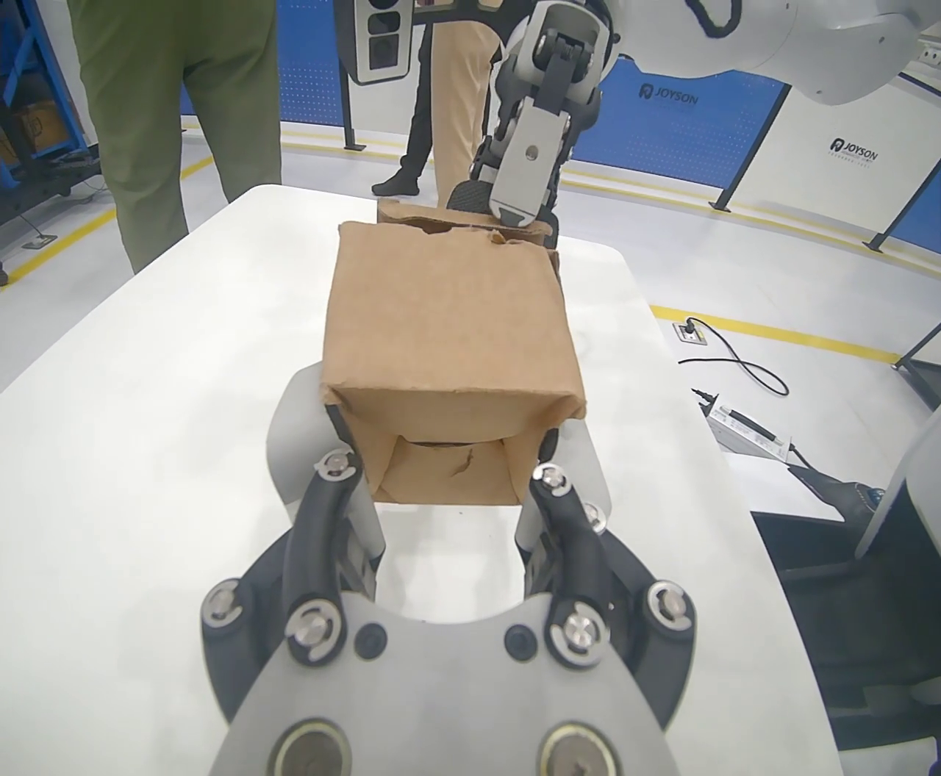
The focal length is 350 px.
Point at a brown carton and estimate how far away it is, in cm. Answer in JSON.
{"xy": [452, 364], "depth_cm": 10.5}
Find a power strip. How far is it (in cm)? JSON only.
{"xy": [736, 432], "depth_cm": 103.8}
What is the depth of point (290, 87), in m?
2.40
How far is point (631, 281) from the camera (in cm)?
50.0
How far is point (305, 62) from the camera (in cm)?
228.0
